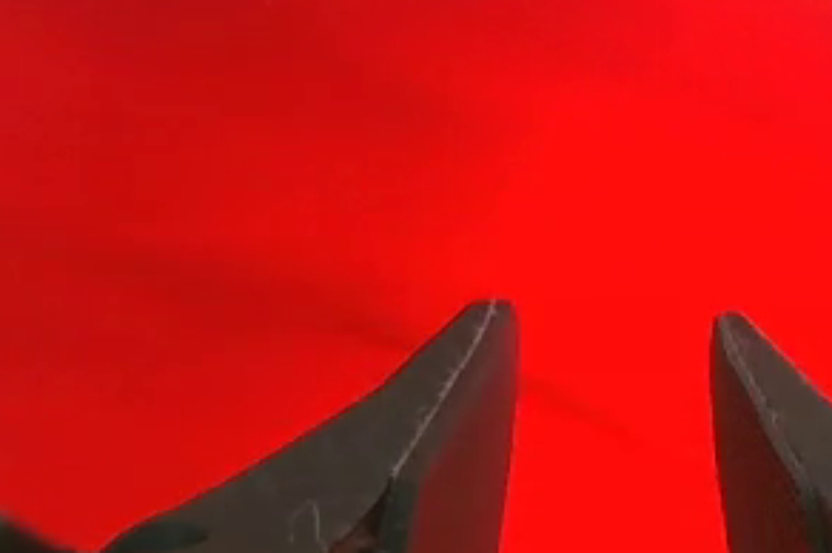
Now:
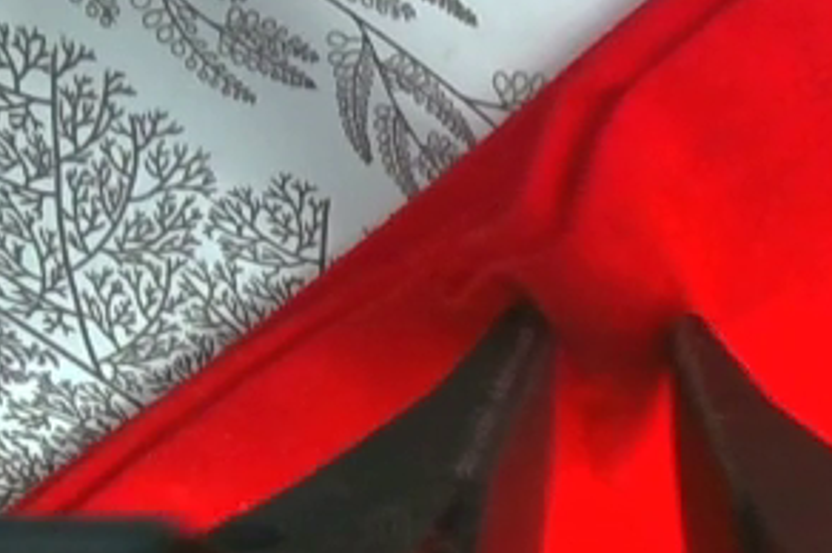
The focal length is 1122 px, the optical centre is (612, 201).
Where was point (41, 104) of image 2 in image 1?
out of view
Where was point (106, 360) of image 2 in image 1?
out of view
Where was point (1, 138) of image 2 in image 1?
out of view
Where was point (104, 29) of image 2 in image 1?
out of view
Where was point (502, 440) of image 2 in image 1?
on the gripper
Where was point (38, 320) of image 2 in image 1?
out of view
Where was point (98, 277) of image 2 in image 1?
out of view
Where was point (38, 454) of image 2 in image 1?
out of view
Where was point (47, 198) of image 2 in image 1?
out of view
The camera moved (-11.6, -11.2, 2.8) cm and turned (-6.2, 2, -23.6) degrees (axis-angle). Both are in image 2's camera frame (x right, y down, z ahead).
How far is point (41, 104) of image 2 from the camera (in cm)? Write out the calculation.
Match in image 1: out of view, so can't triangulate
Depth ≈ 13.7 cm
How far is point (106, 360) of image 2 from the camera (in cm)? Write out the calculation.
Match in image 1: out of view, so can't triangulate
Depth ≈ 15.5 cm
